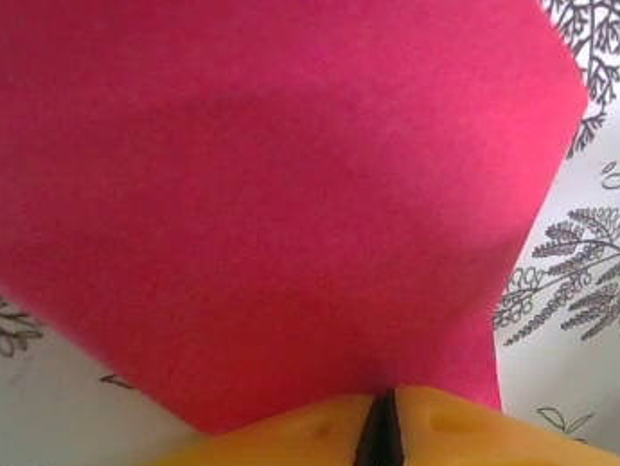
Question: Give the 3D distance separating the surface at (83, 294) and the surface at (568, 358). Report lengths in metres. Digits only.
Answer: 0.082

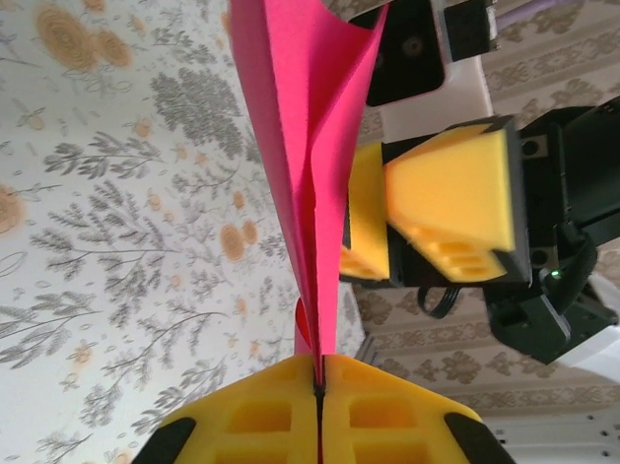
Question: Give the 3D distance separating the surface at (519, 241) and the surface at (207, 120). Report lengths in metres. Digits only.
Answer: 0.366

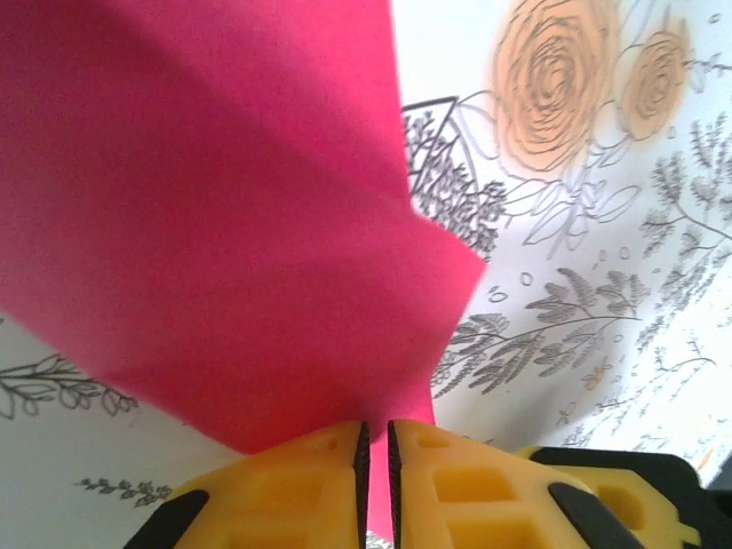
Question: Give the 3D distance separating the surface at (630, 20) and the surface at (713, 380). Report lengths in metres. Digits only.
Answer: 0.243

